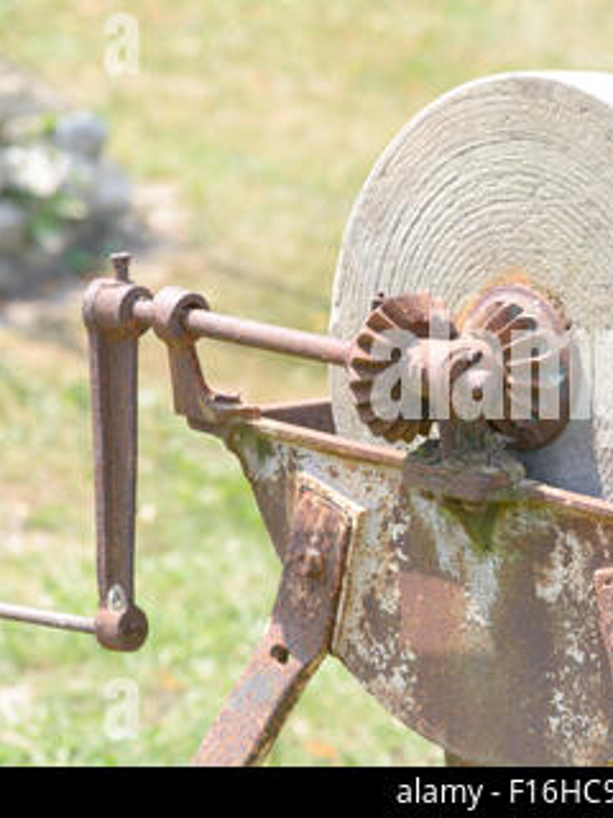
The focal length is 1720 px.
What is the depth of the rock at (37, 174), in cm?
782.8
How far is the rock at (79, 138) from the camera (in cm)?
828.9
